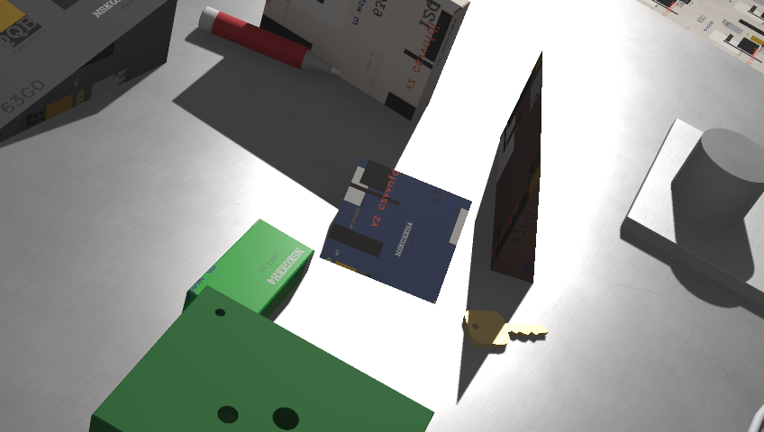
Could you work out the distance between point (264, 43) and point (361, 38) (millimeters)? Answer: Roughly 65 mm.
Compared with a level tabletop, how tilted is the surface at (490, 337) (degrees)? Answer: Roughly 0 degrees.
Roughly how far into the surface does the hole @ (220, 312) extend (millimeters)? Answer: Roughly 3 mm.
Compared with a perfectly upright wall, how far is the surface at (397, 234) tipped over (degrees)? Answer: Roughly 67 degrees.
